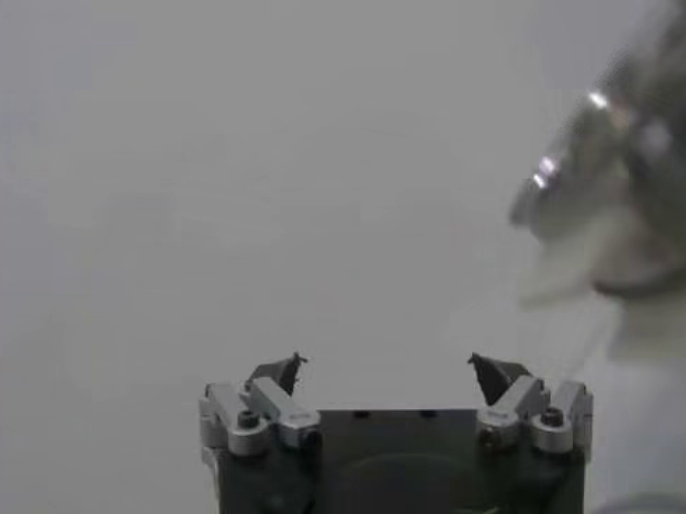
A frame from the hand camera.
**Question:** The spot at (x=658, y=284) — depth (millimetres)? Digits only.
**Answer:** 213

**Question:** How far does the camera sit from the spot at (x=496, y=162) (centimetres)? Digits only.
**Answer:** 61.6

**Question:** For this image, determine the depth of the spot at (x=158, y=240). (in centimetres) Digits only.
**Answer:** 64.9

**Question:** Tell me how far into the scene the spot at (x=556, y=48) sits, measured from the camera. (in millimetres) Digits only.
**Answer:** 615

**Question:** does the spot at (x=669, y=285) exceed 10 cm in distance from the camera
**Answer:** Yes

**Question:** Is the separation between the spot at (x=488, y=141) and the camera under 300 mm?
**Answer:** No

